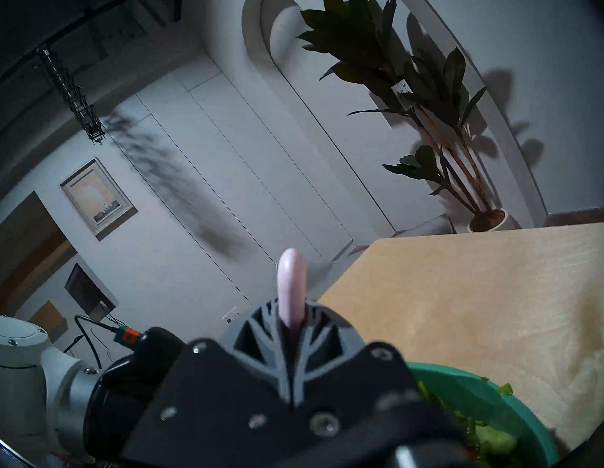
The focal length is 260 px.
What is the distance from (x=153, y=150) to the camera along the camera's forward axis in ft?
6.74

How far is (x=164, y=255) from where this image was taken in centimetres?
205.5

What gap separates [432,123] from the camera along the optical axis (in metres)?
1.14

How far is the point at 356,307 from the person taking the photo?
43.9cm

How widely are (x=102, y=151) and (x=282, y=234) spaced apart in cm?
174.0

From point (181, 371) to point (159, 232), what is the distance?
90.24 inches

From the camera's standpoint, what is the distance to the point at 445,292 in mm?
327

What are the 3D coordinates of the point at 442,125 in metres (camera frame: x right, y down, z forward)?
(0.687, -0.526, 1.184)

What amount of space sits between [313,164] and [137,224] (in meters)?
1.61

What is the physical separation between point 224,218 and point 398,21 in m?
1.86

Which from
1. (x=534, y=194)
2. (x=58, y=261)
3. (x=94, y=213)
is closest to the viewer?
(x=534, y=194)

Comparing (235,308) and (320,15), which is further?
(235,308)

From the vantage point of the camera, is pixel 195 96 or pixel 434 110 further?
pixel 195 96

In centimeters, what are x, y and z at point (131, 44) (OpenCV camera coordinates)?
(-159.5, -178.8, 196.5)

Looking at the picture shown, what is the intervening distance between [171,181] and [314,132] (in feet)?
4.26

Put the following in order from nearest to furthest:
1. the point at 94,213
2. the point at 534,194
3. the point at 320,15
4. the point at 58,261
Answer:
the point at 320,15 < the point at 534,194 < the point at 94,213 < the point at 58,261

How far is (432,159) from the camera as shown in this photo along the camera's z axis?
3.605ft

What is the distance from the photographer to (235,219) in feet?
7.45

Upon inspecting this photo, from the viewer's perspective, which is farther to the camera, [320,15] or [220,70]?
[220,70]

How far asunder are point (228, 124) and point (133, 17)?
2755 mm

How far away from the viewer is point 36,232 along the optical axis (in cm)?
194.1

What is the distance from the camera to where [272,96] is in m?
2.07

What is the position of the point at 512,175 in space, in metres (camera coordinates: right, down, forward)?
(1.005, -0.275, 1.107)
